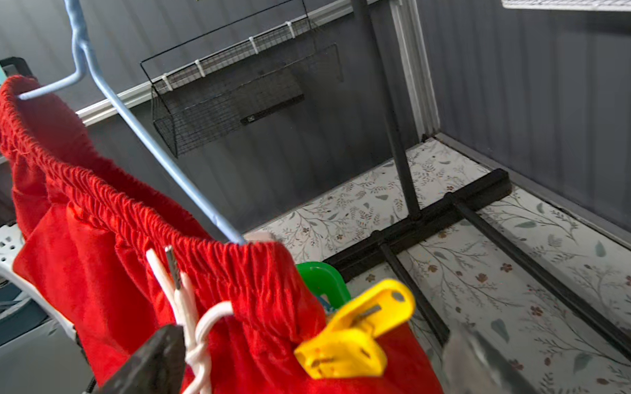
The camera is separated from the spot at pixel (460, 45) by 0.688 metres.
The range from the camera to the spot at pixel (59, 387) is 0.695 metres.
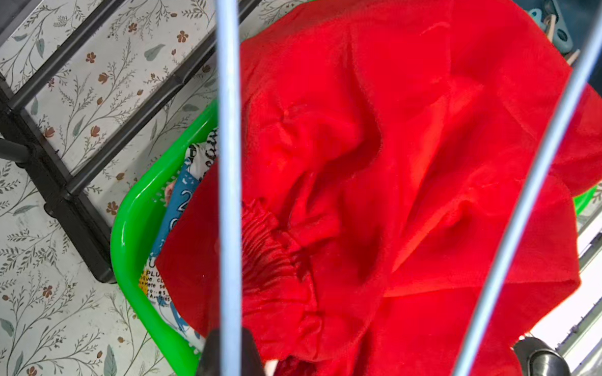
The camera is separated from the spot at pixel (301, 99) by 0.191 metres.
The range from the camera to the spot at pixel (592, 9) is 0.408 metres.
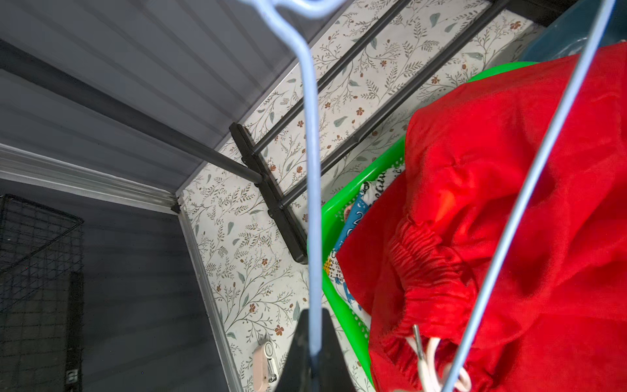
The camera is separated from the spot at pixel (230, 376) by 0.471 metres.
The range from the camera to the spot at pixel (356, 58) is 0.491 metres.
